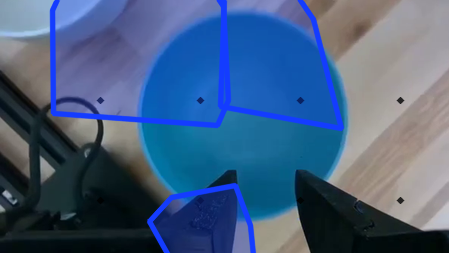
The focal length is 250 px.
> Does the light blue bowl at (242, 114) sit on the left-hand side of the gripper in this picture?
yep
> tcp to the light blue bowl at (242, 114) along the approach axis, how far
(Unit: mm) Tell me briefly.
That'd be 145 mm.
